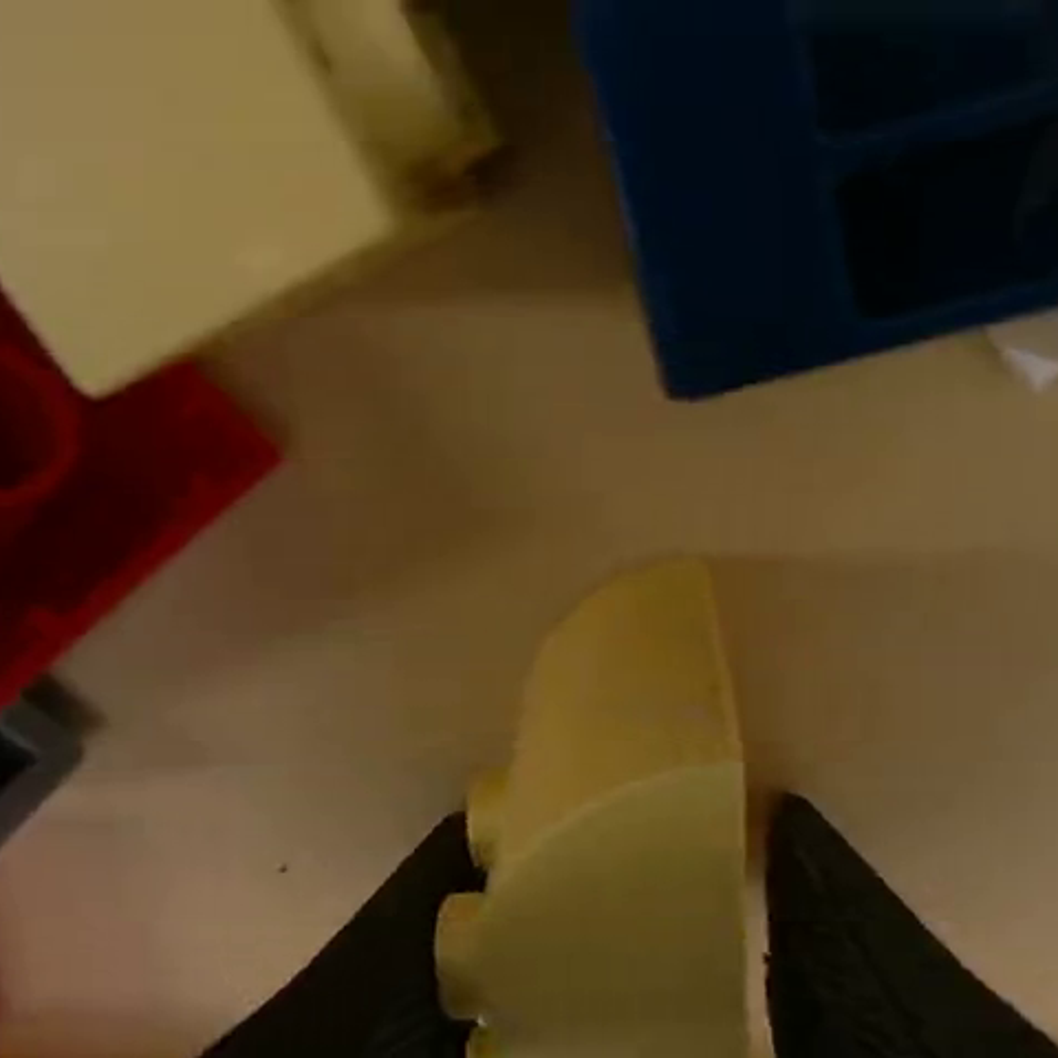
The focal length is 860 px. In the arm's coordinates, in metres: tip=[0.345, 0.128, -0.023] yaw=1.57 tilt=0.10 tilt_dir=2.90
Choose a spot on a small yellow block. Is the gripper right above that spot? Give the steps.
Small yellow block: pixel (624, 904)
Where the gripper would land: (625, 849)
Offset right in the image ≈ -0.001 m
Offset up in the image ≈ 0.017 m, ignoring height (the point only appears below the landing spot because of the viewpoint)
Image right, in the arm's axes = (cos(yaw), sin(yaw)) = (cos(1.57), sin(1.57)) = (0.001, 1.000)
Image up, in the arm's axes = (-sin(yaw), cos(yaw)) = (-1.000, 0.001)
Move = offset right × image right + offset up × image up = -0.001 × (0.001, 1.000) + 0.017 × (-1.000, 0.001) = (-0.017, -0.001) m
Target = tip + move = (0.345, 0.128) + (-0.017, -0.001) = (0.328, 0.127) m
Length of the move = √((-0.017)² + (-0.001)²) = 0.017 m
Lined up (within 0.02 m)? 0.017 < 0.02, so yes
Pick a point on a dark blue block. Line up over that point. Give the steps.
Dark blue block: pixel (746, 221)
Where the gripper would land: (625, 849)
Offset right in the image ≈ 0.005 m
Offset up in the image ≈ 0.066 m
Image right, in the arm's axes = (cos(yaw), sin(yaw)) = (cos(1.57), sin(1.57)) = (0.001, 1.000)
Image up, in the arm's axes = (-sin(yaw), cos(yaw)) = (-1.000, 0.001)
Move = offset right × image right + offset up × image up = 0.005 × (0.001, 1.000) + 0.066 × (-1.000, 0.001) = (-0.066, 0.005) m
Target = tip + move = (0.345, 0.128) + (-0.066, 0.005) = (0.279, 0.133) m
Length of the move = √((-0.066)² + 0.005²) = 0.066 m
Lined up before moving (within 0.02 m)? 0.066 ≥ 0.02, so no
